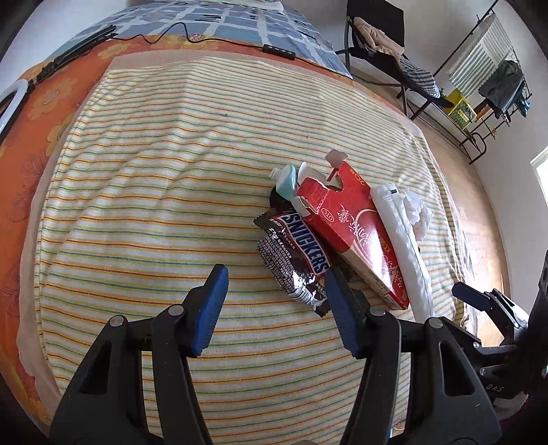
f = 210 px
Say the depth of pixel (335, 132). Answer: approx. 0.240 m
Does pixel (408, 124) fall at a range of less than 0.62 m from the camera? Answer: yes
